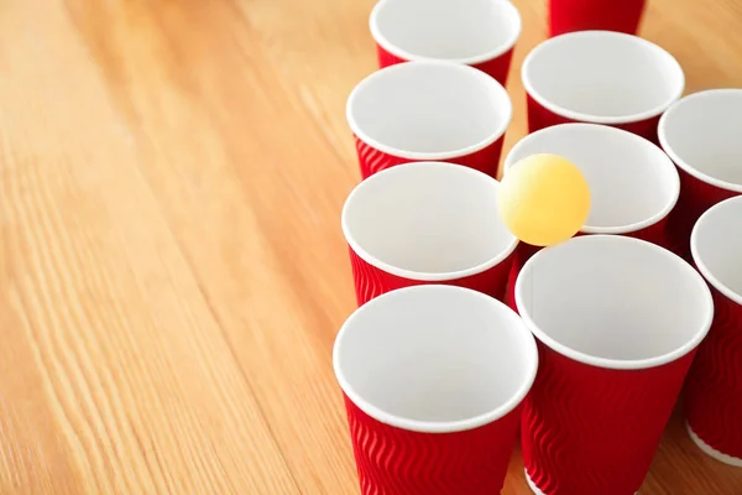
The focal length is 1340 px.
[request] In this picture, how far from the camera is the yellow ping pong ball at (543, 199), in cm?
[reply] About 56.5cm.
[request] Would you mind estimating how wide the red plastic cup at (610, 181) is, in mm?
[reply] Approximately 86mm.
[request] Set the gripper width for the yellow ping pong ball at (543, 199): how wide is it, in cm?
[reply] Looks like 3.9cm.
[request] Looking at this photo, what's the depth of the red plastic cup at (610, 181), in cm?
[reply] It's roughly 67.4cm from the lens.
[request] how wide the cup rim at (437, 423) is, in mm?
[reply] roughly 79mm
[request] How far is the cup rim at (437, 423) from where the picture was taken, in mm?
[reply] Around 526mm.
